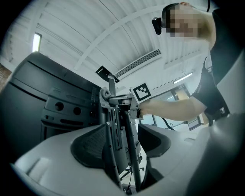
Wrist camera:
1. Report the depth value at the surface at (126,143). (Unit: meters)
Depth: 0.428 m.
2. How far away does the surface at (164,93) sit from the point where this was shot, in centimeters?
The camera is 340.2 cm from the surface at (164,93).
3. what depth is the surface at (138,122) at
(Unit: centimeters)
The surface at (138,122) sits about 364.1 cm away.
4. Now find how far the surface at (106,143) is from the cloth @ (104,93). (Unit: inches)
Straight line: 8.1 in.
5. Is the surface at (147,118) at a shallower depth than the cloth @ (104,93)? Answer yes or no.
no
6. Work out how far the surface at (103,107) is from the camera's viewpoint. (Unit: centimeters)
24.8 cm, roughly.
